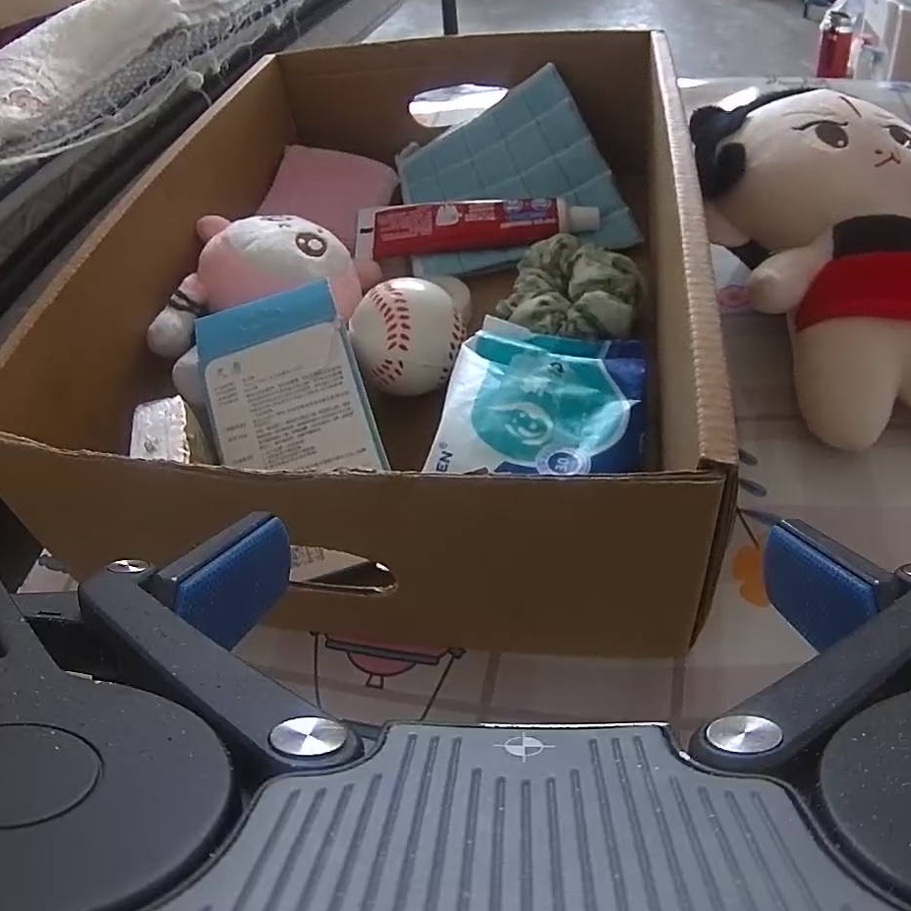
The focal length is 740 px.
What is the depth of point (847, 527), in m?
0.28
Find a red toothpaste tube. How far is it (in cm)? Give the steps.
Position in the image: (477, 222)
Edge pixels: (357, 236), (598, 211)
Span in the image = sqrt((598 - 357)^2 + (236 - 211)^2) = 242 px
Actual span: about 14.7 cm
Depth = focal length * actual span / span in the image = 740 * 14.7 / 242 = 45.0 cm
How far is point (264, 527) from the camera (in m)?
0.12
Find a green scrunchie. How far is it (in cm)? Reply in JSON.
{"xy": [575, 291], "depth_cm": 37.7}
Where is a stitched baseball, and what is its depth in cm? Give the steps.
Position in the image: (413, 336)
Edge pixels: (406, 396), (410, 276)
Span in the image = sqrt((410 - 406)^2 + (396 - 276)^2) = 120 px
Actual span: about 5.5 cm
Depth = focal length * actual span / span in the image = 740 * 5.5 / 120 = 33.9 cm
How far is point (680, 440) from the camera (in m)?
0.23
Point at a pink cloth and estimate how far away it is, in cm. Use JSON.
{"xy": [322, 180], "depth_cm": 46.5}
